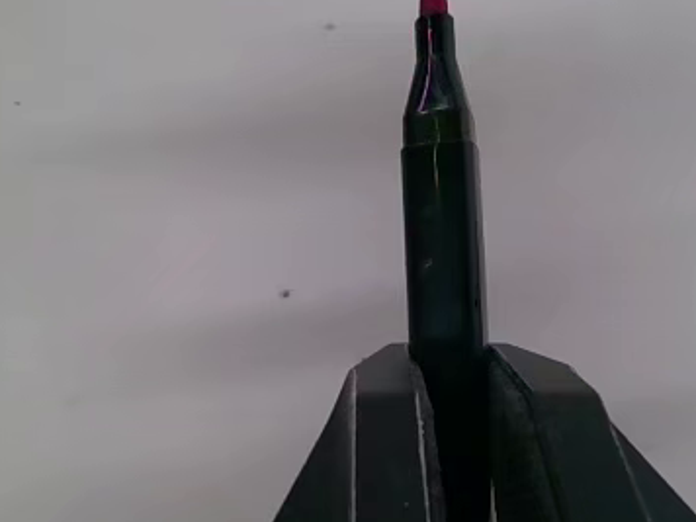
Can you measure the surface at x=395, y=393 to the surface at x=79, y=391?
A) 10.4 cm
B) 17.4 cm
A
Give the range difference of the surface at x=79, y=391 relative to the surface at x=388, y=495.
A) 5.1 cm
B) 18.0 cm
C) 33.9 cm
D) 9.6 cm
D
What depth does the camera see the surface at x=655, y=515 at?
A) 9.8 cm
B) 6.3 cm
B
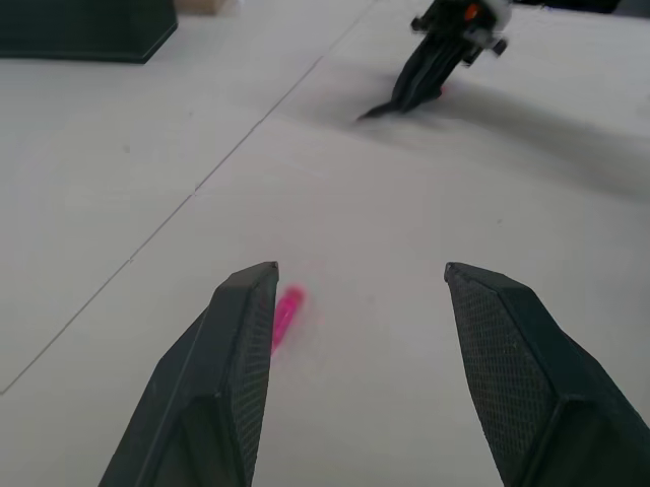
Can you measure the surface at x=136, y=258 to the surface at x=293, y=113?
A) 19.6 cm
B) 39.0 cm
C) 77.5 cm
A
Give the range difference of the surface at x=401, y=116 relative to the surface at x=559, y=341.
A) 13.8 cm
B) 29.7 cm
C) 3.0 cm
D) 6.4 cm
B
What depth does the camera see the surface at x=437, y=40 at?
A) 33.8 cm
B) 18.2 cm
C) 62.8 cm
A
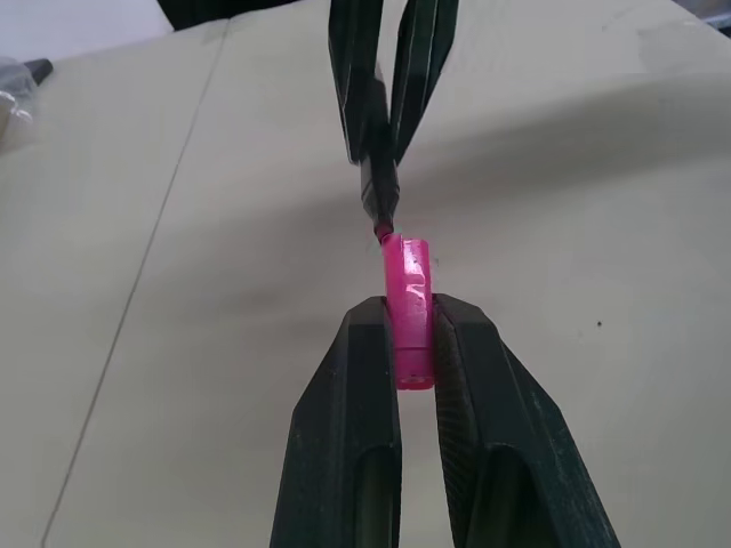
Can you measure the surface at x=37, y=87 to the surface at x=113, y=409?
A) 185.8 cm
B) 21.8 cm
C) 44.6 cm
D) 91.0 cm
C
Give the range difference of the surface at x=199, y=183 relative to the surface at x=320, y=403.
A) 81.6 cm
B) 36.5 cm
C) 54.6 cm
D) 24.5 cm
D
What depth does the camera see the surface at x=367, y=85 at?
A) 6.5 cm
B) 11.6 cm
B
